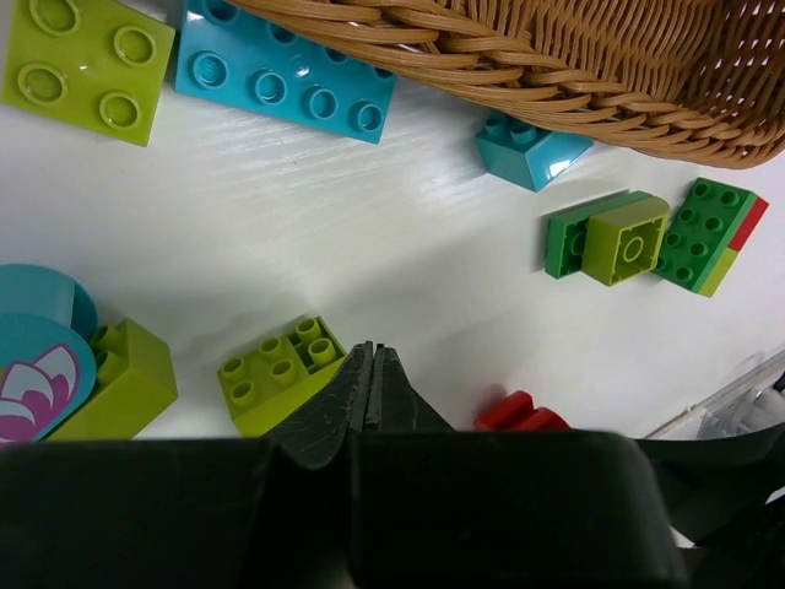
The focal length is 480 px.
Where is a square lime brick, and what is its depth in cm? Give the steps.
Pixel: (626, 233)
Endpoints: (612, 285), (632, 202)
Apparent size = √((632 - 612)² + (285 - 202)²) = 85 px
Actual size ≈ 4.2 cm
Distance = focal length · actual size / apparent size = 480 · 4.2 / 85 = 23.7 cm
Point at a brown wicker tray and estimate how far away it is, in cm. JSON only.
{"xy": [666, 79], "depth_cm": 22.0}
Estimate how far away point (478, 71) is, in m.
0.12
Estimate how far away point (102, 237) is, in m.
0.15
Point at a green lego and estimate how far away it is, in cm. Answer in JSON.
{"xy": [86, 64], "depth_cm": 11.2}
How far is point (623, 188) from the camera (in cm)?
25.7
